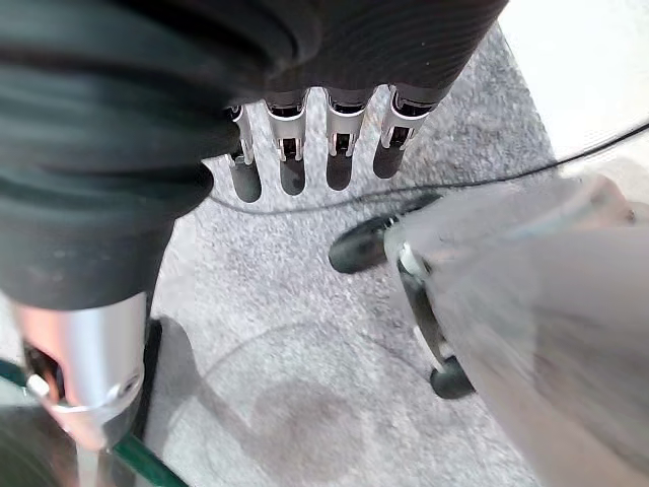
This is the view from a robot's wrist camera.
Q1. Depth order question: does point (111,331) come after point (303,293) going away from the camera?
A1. No.

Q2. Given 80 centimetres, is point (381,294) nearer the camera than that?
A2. Yes.

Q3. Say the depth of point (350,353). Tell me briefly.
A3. Roughly 57.1 centimetres from the viewpoint.

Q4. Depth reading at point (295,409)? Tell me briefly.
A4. About 61.0 centimetres.

